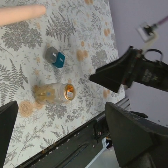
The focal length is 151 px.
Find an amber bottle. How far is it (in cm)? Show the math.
Location: (55, 93)
Opposite edges: (53, 83), (55, 103)
Size in pixels = √((55 − 53)² + (103 − 83)²) = 20 px
Actual size ≈ 4.7 cm
Distance = focal length × actual size ÷ size in pixels = 151 × 4.7 ÷ 20 = 35.5 cm
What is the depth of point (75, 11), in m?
0.552
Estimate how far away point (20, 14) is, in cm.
33.4
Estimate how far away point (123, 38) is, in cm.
82.5
